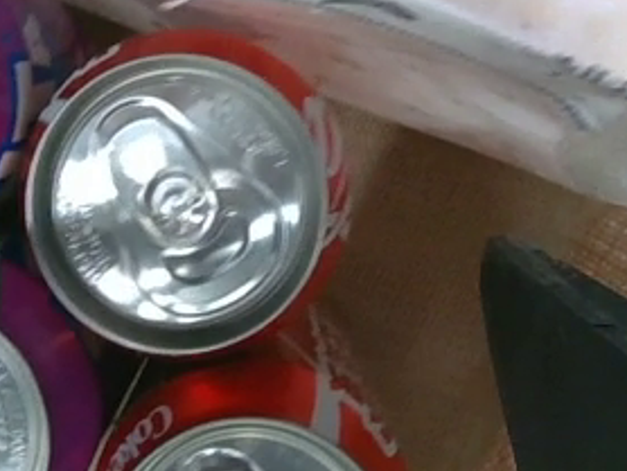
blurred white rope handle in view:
no
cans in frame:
yes
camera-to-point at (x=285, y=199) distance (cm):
15.8
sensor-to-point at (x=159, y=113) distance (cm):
15.6
